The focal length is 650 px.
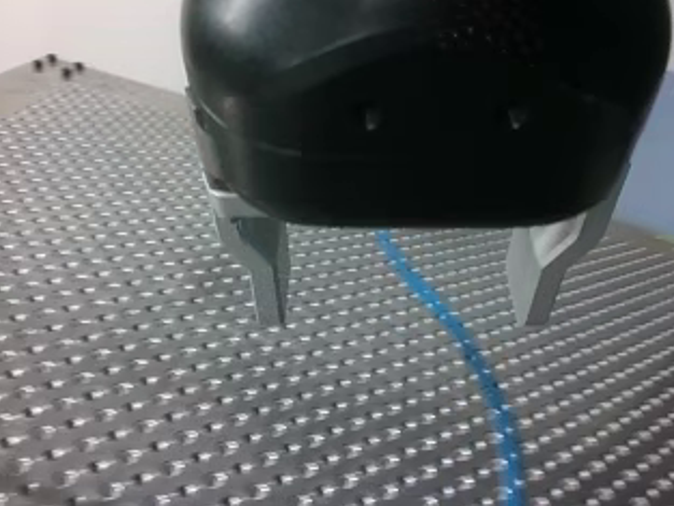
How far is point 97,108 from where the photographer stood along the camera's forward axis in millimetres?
639

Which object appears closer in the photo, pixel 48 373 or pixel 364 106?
pixel 364 106

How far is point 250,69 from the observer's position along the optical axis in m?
0.080

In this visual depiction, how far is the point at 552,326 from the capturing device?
1.623 feet

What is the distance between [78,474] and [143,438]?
0.033 meters

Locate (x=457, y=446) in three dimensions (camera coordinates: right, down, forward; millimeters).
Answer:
(66, 106, 356)

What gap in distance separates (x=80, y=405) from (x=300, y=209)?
266 millimetres

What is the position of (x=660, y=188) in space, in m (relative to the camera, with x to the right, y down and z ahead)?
(0.467, -0.093, 0.944)

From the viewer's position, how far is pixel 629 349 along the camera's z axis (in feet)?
1.623

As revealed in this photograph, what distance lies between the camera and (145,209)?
49.6cm

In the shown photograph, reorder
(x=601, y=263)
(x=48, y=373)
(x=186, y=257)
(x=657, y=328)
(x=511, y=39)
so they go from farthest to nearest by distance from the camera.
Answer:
(x=601, y=263), (x=657, y=328), (x=186, y=257), (x=48, y=373), (x=511, y=39)

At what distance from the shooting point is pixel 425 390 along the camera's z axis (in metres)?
0.391

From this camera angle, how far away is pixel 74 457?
0.957 feet

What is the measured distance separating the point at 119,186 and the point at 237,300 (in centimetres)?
16.2

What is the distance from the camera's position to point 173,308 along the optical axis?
401 mm

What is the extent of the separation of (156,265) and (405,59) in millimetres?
383

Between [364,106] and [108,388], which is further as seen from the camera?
[108,388]
